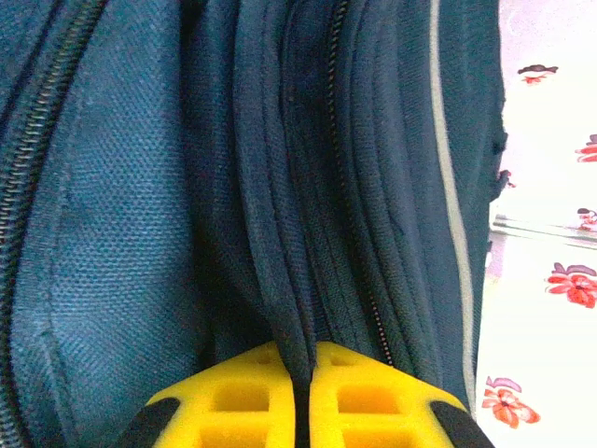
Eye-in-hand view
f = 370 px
Work out how far point (543, 411) is from the camera's viewpoint. [cm]
68 centimeters

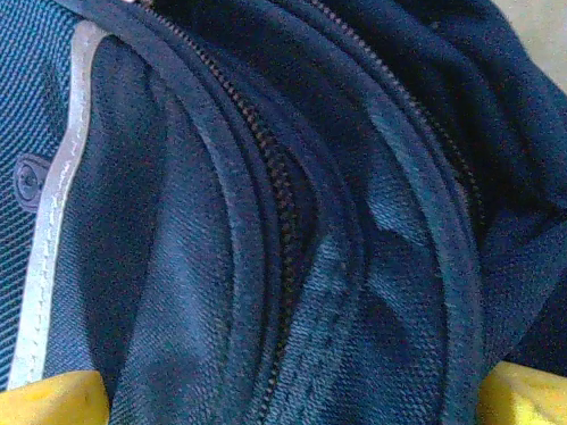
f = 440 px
Work out how far point (533, 343) is from the camera's viewpoint. [cm]
11 centimeters

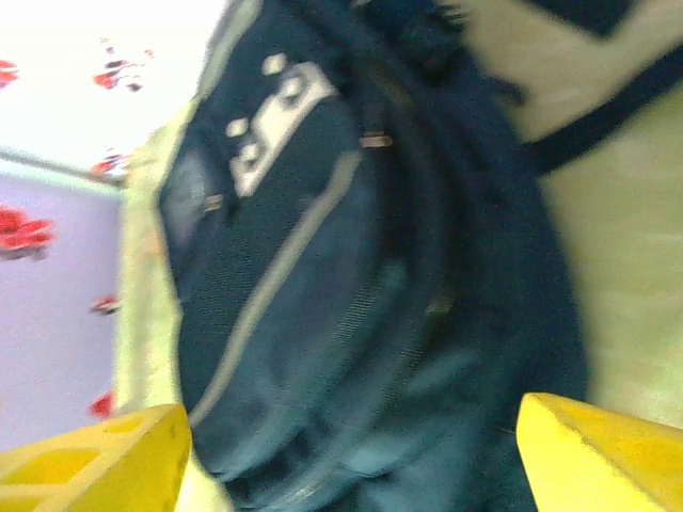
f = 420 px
Work out how far point (275, 490) is from the camera's viewpoint. [cm]
23 centimeters

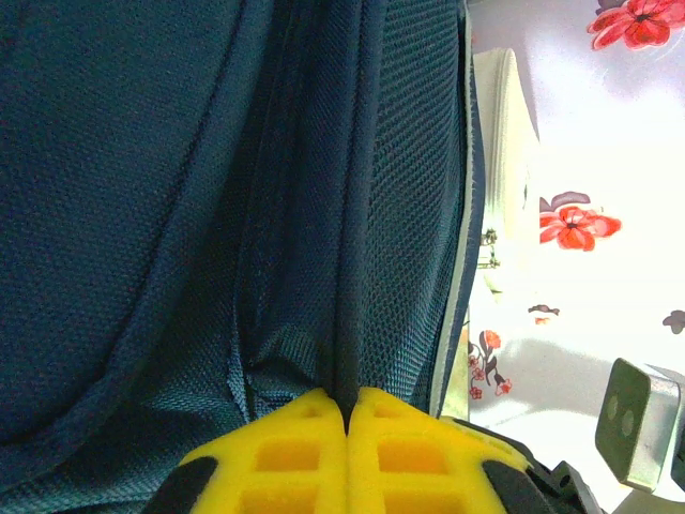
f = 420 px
Work out how far point (629, 337) is from the camera's viewpoint. [cm]
57 centimeters

